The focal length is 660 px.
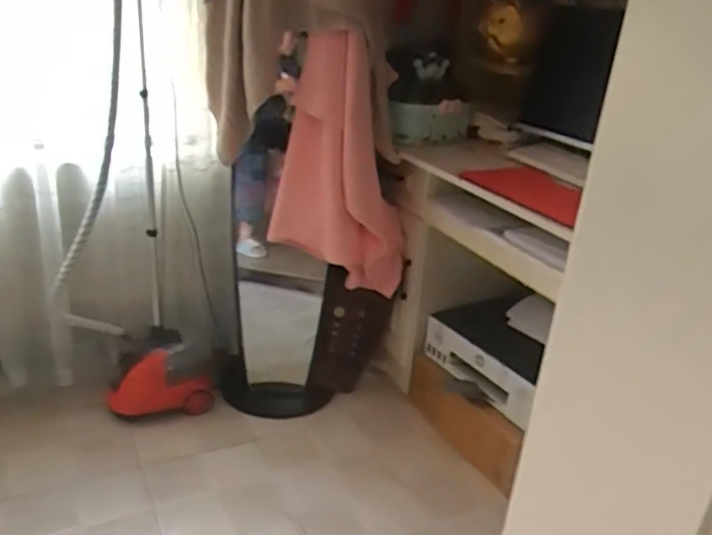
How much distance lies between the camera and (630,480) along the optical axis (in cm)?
89.1

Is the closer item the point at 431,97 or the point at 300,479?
the point at 300,479

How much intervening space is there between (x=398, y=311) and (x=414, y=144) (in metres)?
0.488

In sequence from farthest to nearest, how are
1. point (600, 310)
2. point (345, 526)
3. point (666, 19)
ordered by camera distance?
point (345, 526)
point (600, 310)
point (666, 19)

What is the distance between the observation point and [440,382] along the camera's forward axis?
1.858 metres

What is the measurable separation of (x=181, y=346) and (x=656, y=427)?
4.400 feet

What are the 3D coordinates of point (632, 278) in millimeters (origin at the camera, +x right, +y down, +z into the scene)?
(317, 12, 752)

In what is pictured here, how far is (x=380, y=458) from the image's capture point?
176.2 cm

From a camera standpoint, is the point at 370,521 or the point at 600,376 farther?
the point at 370,521

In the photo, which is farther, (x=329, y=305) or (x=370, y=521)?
(x=329, y=305)

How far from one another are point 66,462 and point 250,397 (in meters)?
0.503

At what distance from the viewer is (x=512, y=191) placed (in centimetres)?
150.2

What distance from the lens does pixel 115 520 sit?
4.765 ft

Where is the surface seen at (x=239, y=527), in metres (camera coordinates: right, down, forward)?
(-0.264, 0.591, 1.490)

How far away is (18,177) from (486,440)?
1.335m

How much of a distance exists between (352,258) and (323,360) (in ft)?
1.289

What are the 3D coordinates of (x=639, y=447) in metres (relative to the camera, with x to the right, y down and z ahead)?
(0.374, 0.238, 0.866)

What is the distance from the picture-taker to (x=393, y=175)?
1824 mm

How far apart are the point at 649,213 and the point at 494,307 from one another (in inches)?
46.93

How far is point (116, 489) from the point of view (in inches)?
60.02

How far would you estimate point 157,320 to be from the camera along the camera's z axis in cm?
180.2

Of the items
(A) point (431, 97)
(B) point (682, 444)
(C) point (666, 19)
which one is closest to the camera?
(C) point (666, 19)

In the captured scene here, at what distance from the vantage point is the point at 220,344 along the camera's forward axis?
187.9cm
